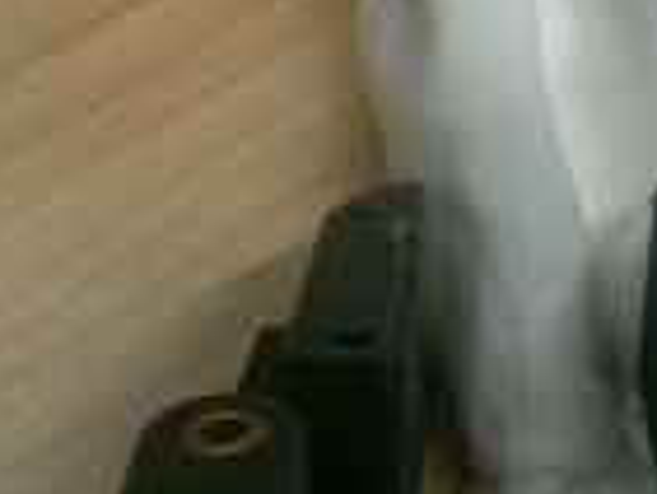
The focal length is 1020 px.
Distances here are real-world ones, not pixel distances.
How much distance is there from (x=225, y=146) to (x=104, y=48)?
0.02 m

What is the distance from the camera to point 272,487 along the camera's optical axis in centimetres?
6.7

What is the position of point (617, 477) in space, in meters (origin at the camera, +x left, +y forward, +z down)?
(-0.028, 0.097, 0.023)

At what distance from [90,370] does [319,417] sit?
0.05 meters

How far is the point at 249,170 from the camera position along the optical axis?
0.420 feet

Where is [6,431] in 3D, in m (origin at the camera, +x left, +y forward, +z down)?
(0.034, 0.112, 0.020)

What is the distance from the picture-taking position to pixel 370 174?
0.12 metres

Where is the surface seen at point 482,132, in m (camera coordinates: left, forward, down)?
(-0.017, 0.111, -0.013)

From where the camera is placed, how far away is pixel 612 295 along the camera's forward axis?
0.11 meters

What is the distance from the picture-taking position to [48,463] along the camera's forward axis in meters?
0.11

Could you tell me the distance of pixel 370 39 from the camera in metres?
0.13

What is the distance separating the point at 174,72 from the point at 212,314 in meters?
0.04

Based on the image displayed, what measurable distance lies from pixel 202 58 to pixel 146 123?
0.040 ft

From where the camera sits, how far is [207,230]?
12.4 centimetres

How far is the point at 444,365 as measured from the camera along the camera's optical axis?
3.94 inches

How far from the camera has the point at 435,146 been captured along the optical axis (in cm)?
11.1
